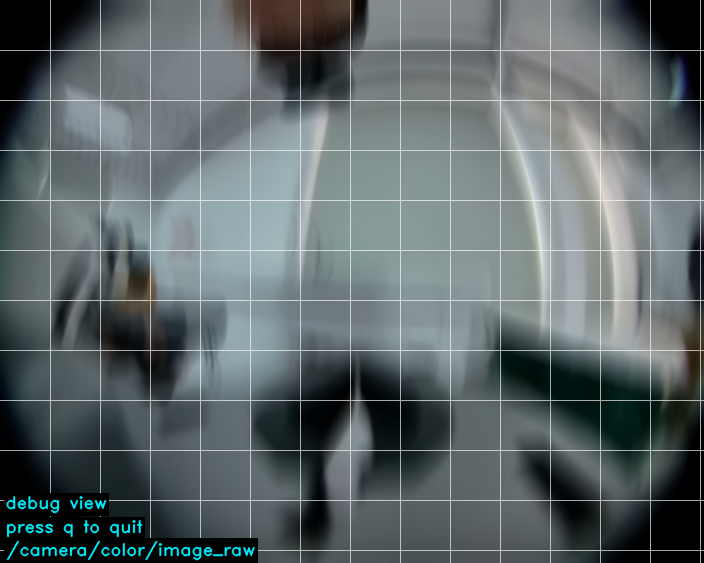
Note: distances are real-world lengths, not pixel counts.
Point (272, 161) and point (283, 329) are 130 cm apart.
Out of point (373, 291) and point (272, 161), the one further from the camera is point (272, 161).
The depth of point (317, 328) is 31 cm.
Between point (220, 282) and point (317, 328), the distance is 29 cm.
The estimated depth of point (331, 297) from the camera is 29 cm.
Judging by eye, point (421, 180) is 89 cm from the camera.
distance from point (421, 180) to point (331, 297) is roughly 98 cm
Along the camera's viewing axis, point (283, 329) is 33 cm out.
